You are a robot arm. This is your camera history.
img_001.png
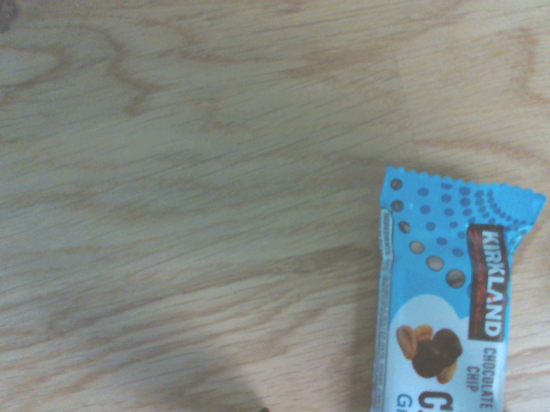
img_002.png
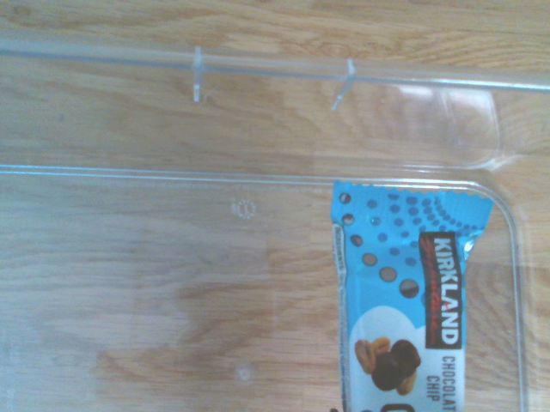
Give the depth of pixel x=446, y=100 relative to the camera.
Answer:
Approx. 20.7 cm.
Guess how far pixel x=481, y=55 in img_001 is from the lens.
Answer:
Approx. 14.1 cm.
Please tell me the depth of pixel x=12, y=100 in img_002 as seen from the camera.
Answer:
Approx. 18.3 cm.
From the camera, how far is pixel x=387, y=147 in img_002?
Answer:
Approx. 20.2 cm.
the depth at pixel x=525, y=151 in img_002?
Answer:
Approx. 21.0 cm.
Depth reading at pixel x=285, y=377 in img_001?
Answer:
Approx. 13.8 cm.
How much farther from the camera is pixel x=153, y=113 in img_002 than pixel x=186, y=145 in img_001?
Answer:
4.9 cm.
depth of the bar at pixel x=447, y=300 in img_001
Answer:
Approx. 12.3 cm.
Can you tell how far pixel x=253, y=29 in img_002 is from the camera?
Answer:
Approx. 19.8 cm.
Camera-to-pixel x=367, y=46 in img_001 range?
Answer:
Approx. 14.2 cm.
